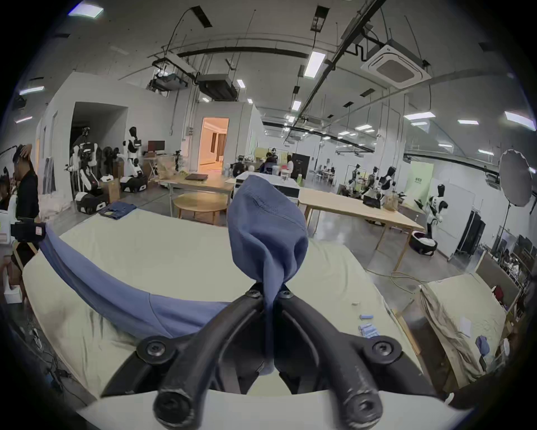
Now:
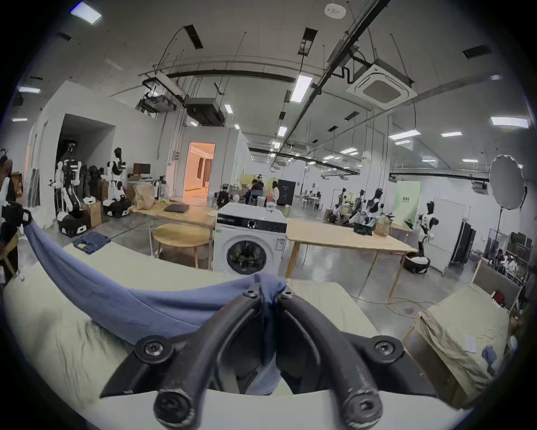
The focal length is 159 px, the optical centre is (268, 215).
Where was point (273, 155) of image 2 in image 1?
[288, 129]
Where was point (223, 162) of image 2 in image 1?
[237, 136]
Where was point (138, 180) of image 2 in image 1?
[154, 156]
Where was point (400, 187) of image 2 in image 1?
[414, 168]
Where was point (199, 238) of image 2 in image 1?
[218, 204]
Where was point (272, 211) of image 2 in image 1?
[286, 179]
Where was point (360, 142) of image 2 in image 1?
[375, 120]
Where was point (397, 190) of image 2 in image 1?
[411, 171]
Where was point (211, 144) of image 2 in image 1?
[225, 118]
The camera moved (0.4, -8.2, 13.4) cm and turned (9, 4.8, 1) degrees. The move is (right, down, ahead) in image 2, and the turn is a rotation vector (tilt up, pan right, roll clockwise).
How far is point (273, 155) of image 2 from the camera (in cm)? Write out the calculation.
Match in image 1: (288, 129)
Lens distortion: too large to triangulate
Estimated depth ≈ 790.7 cm
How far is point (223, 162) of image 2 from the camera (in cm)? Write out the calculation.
Match in image 1: (237, 136)
Lens distortion: too large to triangulate
Estimated depth ≈ 577.3 cm
